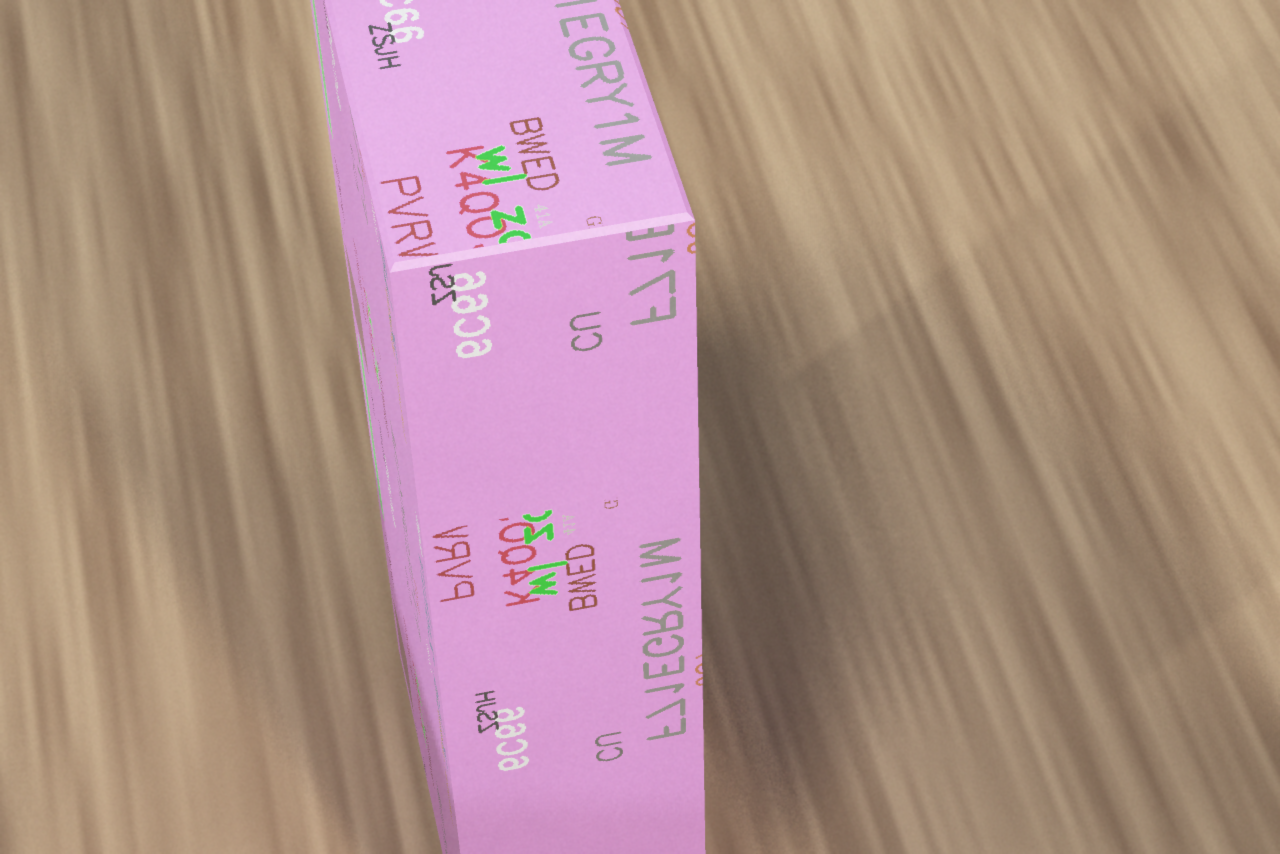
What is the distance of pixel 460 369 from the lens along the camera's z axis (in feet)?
1.235

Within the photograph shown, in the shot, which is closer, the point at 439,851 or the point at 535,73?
the point at 535,73

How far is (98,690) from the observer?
1.789 feet

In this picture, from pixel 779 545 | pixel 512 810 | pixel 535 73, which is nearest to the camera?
pixel 535 73

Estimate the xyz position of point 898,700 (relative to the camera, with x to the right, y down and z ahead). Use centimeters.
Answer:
(4.7, 5.0, 53.9)

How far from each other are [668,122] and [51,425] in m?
0.152

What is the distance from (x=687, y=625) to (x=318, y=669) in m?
0.141

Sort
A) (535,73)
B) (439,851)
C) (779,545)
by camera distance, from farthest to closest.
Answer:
1. (779,545)
2. (439,851)
3. (535,73)

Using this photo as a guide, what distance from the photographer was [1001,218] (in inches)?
24.64

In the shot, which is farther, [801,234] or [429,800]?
[801,234]

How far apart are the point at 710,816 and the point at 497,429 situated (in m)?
0.156

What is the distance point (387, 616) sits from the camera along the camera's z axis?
0.556 m

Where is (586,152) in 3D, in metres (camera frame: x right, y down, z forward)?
(-0.007, -0.035, 0.375)

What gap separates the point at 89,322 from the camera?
611mm

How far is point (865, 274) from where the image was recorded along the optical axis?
2.019 feet

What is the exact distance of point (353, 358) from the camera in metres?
0.602

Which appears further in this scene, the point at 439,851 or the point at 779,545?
the point at 779,545

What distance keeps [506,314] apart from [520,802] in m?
0.103

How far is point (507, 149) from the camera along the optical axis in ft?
1.232

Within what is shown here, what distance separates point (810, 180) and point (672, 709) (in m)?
0.222

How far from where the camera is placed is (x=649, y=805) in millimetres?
454

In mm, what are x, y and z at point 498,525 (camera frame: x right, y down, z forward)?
(-19, 13, 400)
